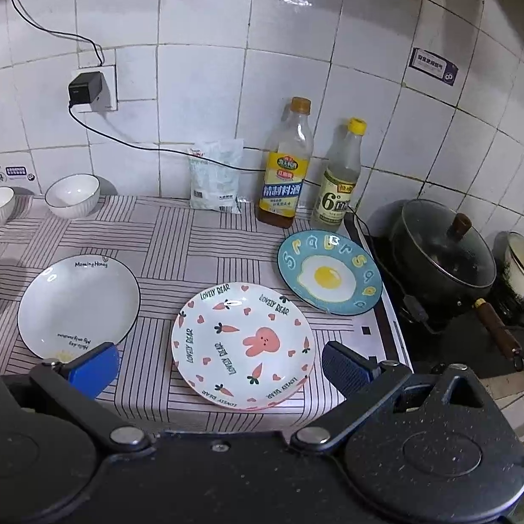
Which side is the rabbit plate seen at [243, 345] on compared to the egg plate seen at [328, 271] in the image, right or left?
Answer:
Left.
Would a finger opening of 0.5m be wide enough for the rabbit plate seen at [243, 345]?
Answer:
Yes.
